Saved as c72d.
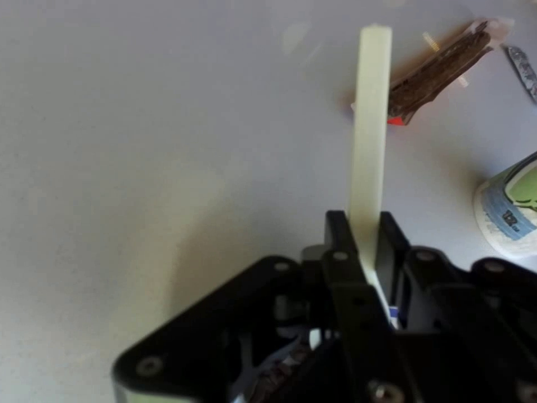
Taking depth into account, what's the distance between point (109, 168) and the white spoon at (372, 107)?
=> about 11.2 centimeters
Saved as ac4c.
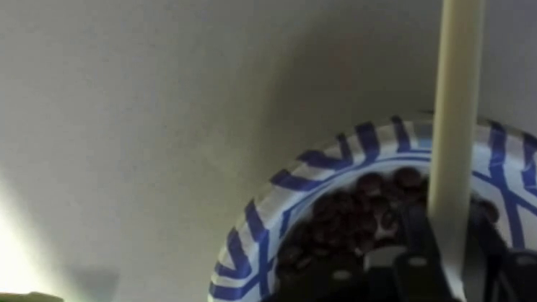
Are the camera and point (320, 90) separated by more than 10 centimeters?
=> yes
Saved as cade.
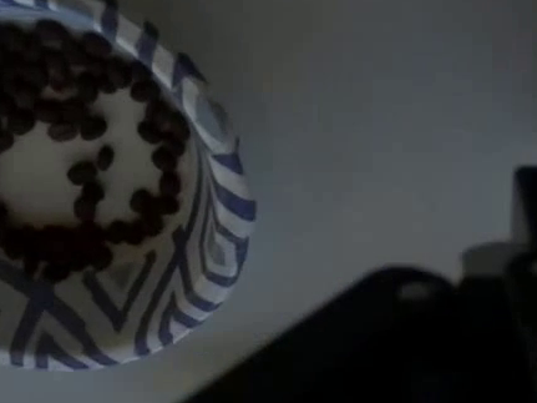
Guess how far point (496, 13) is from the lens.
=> about 28.6 centimeters
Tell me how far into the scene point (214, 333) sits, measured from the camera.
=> about 37.8 centimeters
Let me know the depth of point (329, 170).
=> about 32.9 centimeters
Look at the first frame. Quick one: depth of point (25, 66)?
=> about 17.8 centimeters
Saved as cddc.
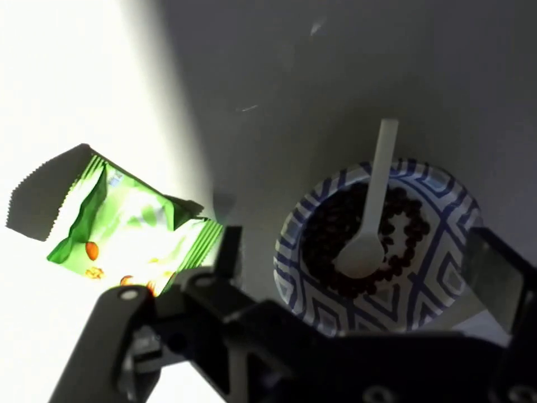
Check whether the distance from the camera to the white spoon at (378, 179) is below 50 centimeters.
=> yes
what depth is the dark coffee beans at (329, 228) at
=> about 29.7 centimeters
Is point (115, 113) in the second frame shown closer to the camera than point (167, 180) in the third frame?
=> yes
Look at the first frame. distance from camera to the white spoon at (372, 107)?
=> about 14.7 centimeters
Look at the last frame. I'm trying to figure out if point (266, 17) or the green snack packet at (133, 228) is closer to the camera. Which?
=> point (266, 17)
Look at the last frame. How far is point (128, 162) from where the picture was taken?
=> about 28.1 centimeters
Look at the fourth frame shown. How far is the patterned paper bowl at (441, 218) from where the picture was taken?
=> about 30.1 centimeters
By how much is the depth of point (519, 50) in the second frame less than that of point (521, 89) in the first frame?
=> 19.4 centimeters
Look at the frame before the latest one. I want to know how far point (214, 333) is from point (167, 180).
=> about 7.4 centimeters
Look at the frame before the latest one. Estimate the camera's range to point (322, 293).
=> about 35.9 centimeters
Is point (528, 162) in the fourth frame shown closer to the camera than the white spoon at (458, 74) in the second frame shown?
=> no
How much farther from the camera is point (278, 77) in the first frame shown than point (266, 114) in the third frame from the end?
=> 4.4 centimeters
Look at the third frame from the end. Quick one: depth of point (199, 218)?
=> about 21.3 centimeters
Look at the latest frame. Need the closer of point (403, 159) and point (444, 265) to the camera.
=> point (403, 159)
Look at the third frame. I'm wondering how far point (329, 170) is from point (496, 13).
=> about 8.3 centimeters
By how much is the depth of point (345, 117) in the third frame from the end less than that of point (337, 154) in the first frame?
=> 4.3 centimeters
